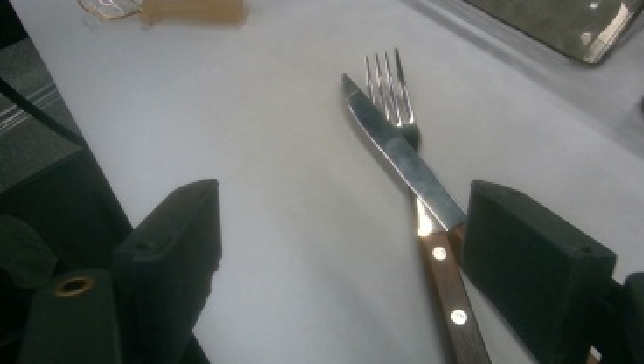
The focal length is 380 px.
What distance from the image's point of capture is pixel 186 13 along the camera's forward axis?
0.268 metres

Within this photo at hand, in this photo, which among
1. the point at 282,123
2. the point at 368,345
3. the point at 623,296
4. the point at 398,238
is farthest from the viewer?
the point at 282,123

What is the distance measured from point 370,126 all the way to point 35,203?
0.352 meters

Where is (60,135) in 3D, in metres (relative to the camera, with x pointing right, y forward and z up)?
(-0.776, 1.092, 0.138)

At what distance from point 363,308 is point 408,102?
116 millimetres

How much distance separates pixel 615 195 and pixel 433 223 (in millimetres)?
87

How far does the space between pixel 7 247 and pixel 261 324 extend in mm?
231

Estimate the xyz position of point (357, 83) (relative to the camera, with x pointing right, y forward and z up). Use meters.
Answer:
(0.022, 0.230, 0.060)

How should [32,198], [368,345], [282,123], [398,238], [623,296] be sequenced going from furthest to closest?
1. [32,198]
2. [282,123]
3. [398,238]
4. [368,345]
5. [623,296]

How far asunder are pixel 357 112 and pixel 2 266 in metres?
0.254

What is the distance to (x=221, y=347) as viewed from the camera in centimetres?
16.7

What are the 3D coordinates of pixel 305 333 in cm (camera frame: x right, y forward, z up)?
(-0.7, 16.7, -6.6)

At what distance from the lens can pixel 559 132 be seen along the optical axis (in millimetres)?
201

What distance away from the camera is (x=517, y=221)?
8.1cm

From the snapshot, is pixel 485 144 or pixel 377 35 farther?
pixel 377 35

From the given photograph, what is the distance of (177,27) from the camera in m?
0.269

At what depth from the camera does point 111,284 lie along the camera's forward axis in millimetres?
63

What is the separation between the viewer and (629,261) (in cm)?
16.8

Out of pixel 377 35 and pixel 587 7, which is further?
pixel 377 35

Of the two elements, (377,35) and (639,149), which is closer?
(639,149)

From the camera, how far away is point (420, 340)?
0.530 feet

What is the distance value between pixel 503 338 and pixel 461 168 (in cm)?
8.1

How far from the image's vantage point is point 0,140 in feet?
3.644
